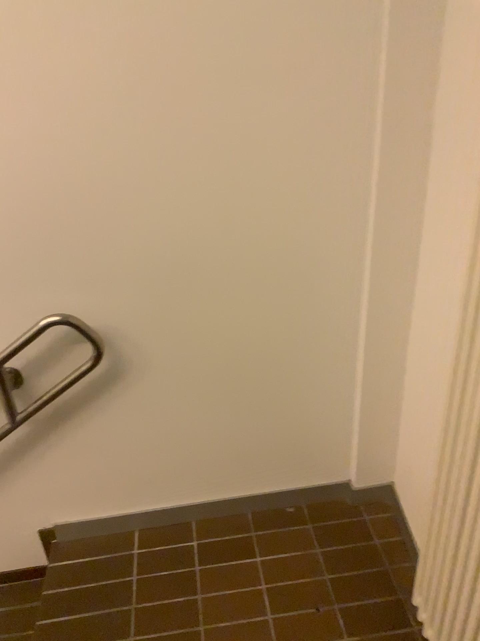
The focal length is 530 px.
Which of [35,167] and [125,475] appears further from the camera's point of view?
[125,475]

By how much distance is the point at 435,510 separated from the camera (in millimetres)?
1306

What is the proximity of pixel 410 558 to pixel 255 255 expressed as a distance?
112cm

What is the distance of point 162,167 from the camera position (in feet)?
4.55

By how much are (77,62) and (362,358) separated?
45.9 inches

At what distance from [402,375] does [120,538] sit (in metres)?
1.13

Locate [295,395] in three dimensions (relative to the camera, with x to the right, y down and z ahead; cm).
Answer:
(19, 27, 177)

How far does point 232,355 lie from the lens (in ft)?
5.48

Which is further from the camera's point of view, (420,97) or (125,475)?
(125,475)

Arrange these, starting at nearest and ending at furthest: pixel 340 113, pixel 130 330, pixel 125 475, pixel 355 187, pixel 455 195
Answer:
1. pixel 455 195
2. pixel 340 113
3. pixel 355 187
4. pixel 130 330
5. pixel 125 475

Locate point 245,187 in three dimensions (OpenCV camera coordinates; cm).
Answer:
(2, -34, 144)

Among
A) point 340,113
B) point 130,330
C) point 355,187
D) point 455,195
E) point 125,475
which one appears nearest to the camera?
point 455,195

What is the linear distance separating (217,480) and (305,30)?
1.44 metres

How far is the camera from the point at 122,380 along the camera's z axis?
5.46 ft

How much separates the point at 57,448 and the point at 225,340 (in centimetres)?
67

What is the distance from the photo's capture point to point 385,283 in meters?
1.60

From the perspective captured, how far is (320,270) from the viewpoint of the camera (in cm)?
158

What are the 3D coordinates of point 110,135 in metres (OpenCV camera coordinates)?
(-0.32, -0.45, 1.33)

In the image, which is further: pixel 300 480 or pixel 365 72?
pixel 300 480

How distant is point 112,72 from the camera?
127 centimetres

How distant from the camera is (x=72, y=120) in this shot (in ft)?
4.29

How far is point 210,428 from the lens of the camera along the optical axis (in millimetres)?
1786

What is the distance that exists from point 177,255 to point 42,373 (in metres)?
0.56
